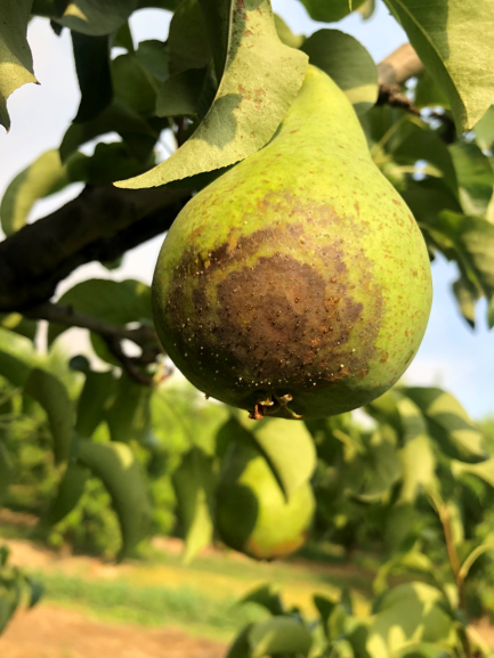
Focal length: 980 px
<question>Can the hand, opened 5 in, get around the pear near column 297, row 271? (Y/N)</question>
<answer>Y</answer>
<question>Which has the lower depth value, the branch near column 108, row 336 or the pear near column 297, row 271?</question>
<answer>the pear</answer>
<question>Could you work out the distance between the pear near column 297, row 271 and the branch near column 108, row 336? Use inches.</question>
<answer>6.8 in</answer>
